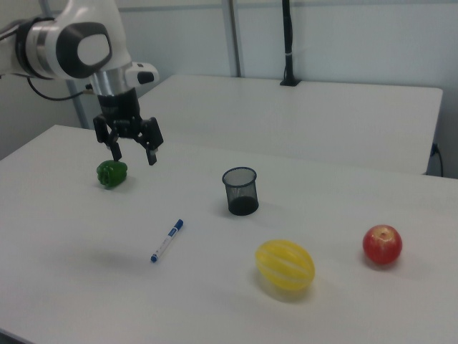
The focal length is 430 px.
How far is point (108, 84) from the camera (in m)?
0.816
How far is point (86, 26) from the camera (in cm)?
72.8
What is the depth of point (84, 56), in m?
0.718
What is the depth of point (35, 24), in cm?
74.1
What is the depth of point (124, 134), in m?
0.907
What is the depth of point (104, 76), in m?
0.808
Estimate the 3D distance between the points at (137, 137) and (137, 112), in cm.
5.0
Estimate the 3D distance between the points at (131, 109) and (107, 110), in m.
0.046
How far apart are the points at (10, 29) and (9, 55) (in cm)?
5.0
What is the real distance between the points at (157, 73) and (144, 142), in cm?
14.4
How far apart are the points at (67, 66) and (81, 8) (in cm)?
10.7
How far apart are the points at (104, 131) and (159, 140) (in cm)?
13.3
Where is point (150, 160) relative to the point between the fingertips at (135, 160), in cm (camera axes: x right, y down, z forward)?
3.9, -0.1, -3.3
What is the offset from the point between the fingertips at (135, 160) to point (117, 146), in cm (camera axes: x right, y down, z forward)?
-4.1, -3.2, 0.8
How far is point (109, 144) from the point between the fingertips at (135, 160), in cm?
6.5
